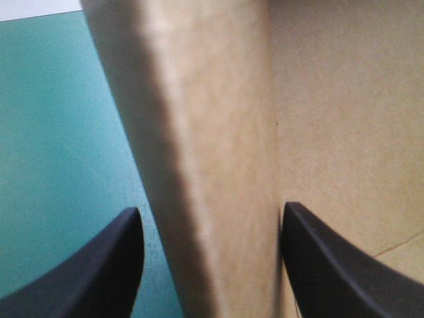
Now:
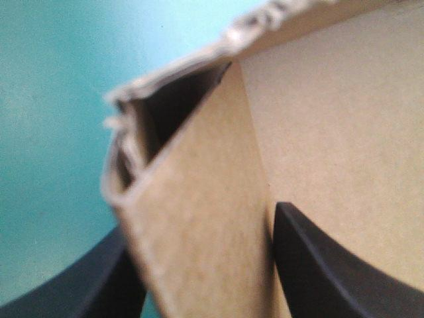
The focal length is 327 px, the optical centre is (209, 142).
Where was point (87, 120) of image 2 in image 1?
[66, 184]
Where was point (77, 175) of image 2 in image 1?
[54, 237]
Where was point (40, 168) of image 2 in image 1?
[17, 232]
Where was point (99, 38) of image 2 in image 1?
[79, 111]
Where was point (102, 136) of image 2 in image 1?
[79, 198]
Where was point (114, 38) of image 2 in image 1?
[93, 110]
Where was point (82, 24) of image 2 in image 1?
[65, 98]
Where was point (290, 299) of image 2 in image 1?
on the gripper
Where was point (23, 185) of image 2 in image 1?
[0, 250]
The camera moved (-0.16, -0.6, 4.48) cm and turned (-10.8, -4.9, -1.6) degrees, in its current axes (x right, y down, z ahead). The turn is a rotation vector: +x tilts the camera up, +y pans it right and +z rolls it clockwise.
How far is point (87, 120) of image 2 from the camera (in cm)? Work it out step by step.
Same point in image 1: (66, 184)
Lens distortion: small
With the camera's turn undone = (66, 184) rotated by (10.8, 4.9, 1.6) degrees = (99, 118)
Shift in x = 99 − 87 = 12 px
Pixels from centre = 99 − 209 = -110 px
Depth = (focal length × move right − pixels from centre × move ahead) ÷ shift = (327 × (-0.16) − (-110) × 4.48) ÷ 12 = (-52.32 − (-492.8)) ÷ 12 = 440.48 ÷ 12 = 36.7 cm
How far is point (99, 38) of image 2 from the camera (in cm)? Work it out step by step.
Same point in image 1: (79, 111)
Lens distortion: small
With the camera's turn undone = (79, 111) rotated by (10.8, 4.9, 1.6) degrees = (108, 45)
Shift in x = 108 − 99 = 9 px, too small to triangulate
Depth by eye ≈ 38.9 cm
